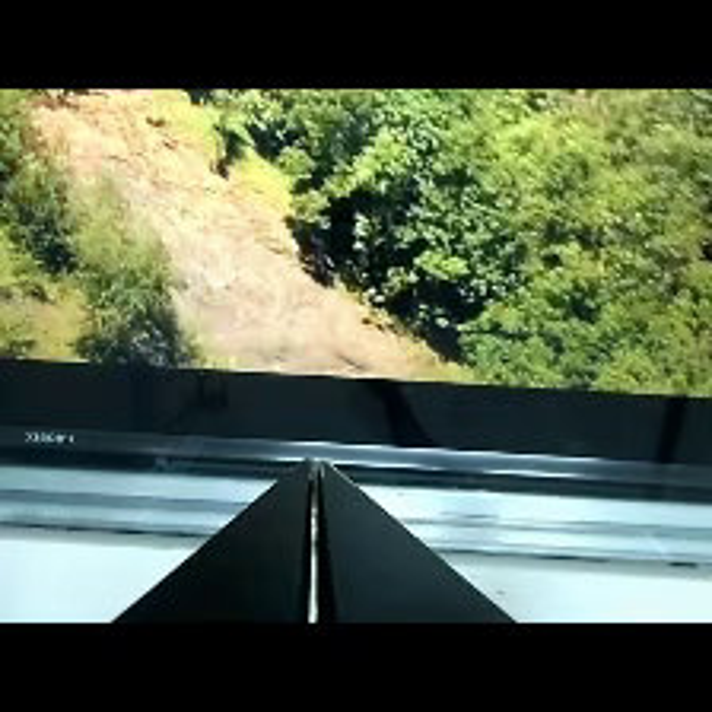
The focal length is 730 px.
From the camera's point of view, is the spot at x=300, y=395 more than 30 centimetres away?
yes
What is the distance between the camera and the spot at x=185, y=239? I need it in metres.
Roughly 0.388 metres from the viewpoint.
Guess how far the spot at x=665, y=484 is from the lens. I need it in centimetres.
Roughly 43.6 centimetres.
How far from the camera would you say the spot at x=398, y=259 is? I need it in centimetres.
Approximately 38.5 centimetres.
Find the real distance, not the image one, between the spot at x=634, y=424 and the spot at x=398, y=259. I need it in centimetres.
I get 17.4 centimetres.
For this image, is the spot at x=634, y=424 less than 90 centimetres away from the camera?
yes
